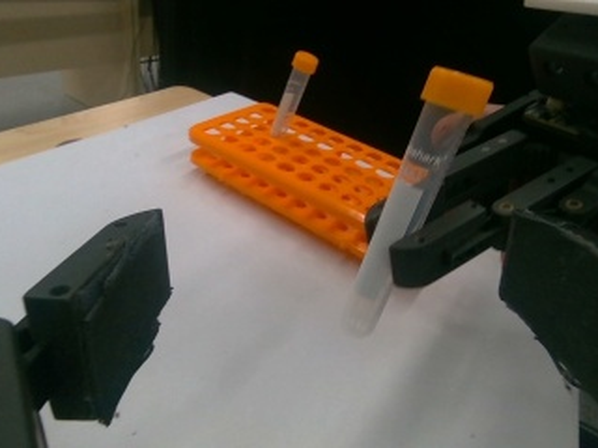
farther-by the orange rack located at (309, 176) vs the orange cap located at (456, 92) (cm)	22.4
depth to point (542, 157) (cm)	18.6
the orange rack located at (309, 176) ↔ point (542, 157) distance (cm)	19.8
